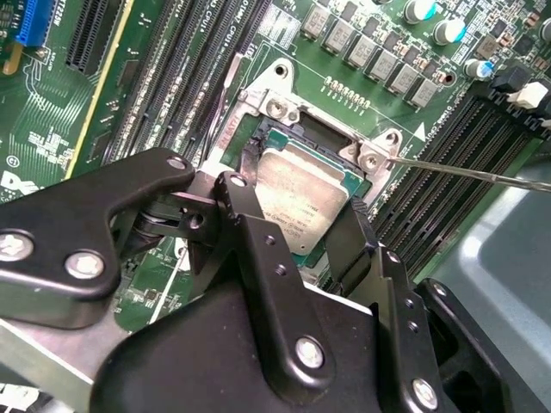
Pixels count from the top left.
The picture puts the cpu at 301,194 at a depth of 144mm.
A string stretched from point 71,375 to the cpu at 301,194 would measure 105mm.
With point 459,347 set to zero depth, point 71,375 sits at -43mm.
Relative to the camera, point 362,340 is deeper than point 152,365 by 28mm.
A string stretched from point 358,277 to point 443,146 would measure 73mm.
